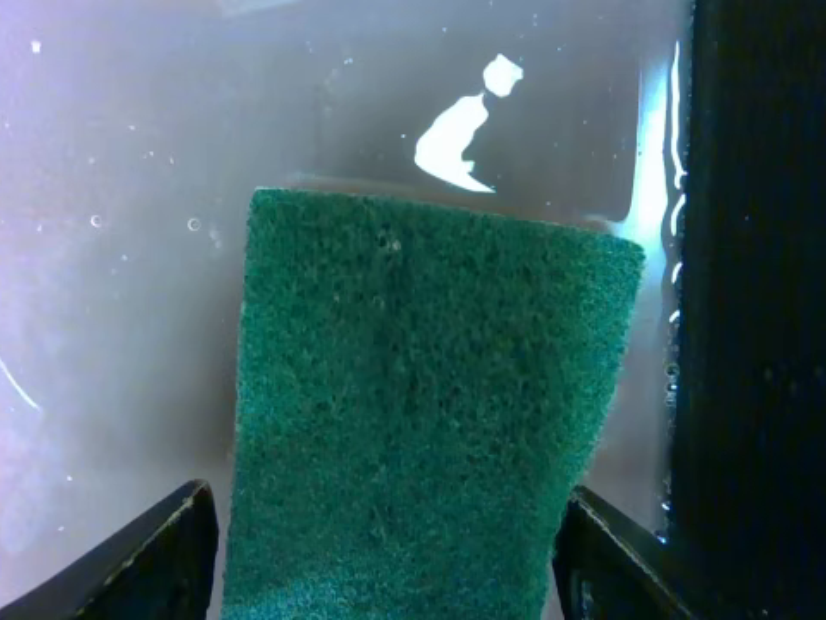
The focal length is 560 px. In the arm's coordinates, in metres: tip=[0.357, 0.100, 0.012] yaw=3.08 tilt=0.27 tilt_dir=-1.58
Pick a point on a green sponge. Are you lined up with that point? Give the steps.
Green sponge: pixel (434, 316)
Where the gripper would land: (381, 512)
Gap right in the image ≈ 0.007 m
Gap up in the image ≈ 0.036 m
Image right, in the arm's axes = (cos(yaw), sin(yaw)) = (cos(3.08), sin(3.08)) = (-0.998, 0.062)
Image up, in the arm's axes = (-sin(yaw), cos(yaw)) = (-0.062, -0.998)
Move = gap right × image right + gap up × image up = 0.007 × (-0.998, 0.062) + 0.036 × (-0.062, -0.998) = (-0.009, -0.035) m
New position = tip + move = (0.357, 0.100) + (-0.009, -0.035) = (0.348, 0.065) m
Length of the move = √((-0.009)² + (-0.035)²) = 0.036 m
Lined up (within 0.02 m)? 0.036 ≥ 0.02, so no
